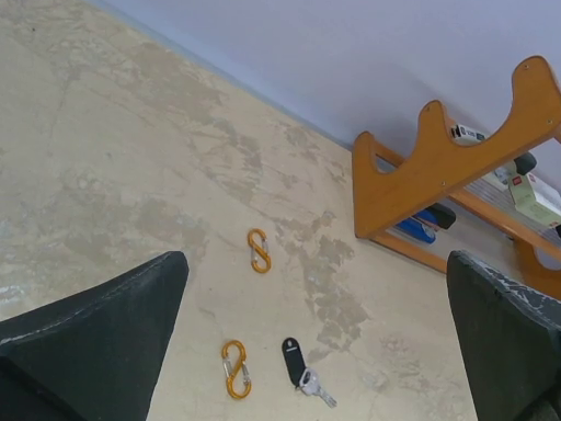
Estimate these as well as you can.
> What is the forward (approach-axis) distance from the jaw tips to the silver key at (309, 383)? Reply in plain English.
Measured along the approach axis, the fingertips are short of the silver key at (309, 383) by 6.5 cm.
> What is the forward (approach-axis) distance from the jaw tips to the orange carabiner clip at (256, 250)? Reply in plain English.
Measured along the approach axis, the fingertips are short of the orange carabiner clip at (256, 250) by 18.7 cm.
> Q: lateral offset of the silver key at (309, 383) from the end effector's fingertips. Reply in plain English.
Measured sideways from the fingers, the position of the silver key at (309, 383) is 2.1 cm left.
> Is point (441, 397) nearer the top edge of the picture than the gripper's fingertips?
No.
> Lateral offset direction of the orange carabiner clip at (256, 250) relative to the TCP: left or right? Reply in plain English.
Compared with the jaws, the orange carabiner clip at (256, 250) is off to the left.
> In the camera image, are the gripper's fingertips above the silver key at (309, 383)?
Yes.
